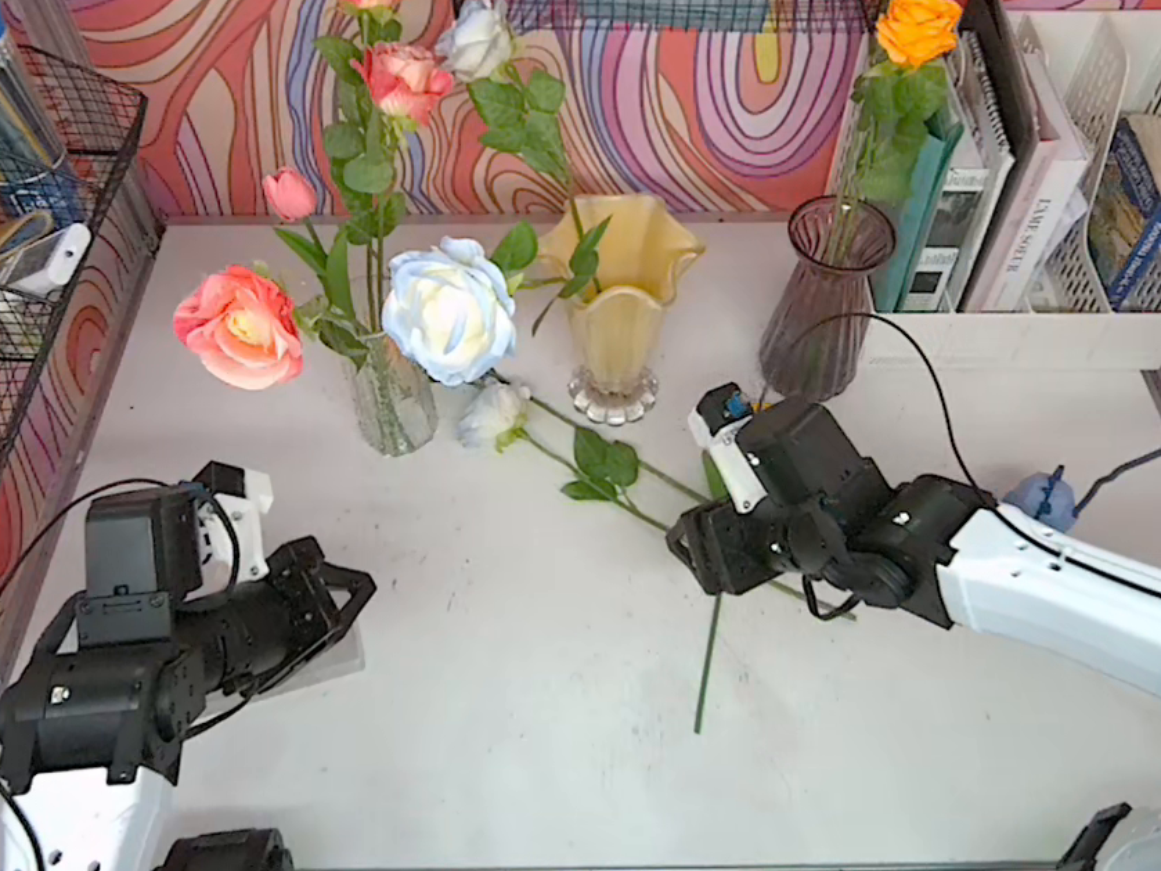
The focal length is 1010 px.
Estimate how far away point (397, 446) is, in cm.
101.5
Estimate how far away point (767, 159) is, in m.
1.213
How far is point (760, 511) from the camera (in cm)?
74.7
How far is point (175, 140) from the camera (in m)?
1.175
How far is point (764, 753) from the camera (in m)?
0.841
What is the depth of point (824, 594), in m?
0.925
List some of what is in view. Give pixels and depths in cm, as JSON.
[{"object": "small pink rosebud", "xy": [294, 197], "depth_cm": 82.1}, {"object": "purple ribbed glass vase", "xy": [835, 247], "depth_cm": 97.6}, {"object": "clear glass vase", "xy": [396, 405], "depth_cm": 97.8}, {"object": "yellow ruffled vase", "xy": [616, 333], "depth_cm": 94.6}, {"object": "teal green folder", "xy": [913, 209], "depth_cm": 92.0}, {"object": "black white magazine", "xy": [998, 63], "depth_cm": 94.1}]
